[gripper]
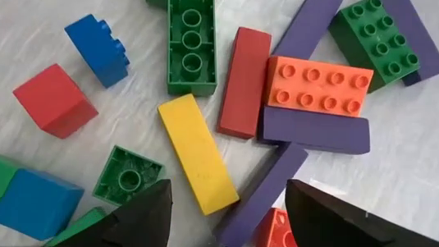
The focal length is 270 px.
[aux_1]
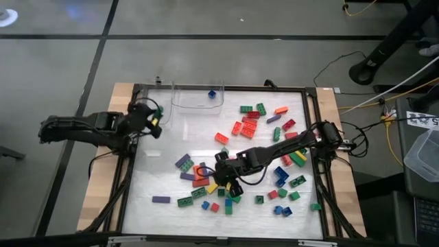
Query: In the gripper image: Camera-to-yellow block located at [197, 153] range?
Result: Roughly 17.0 centimeters from the viewpoint.
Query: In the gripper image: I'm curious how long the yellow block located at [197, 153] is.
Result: Roughly 7.6 centimeters at its longest.
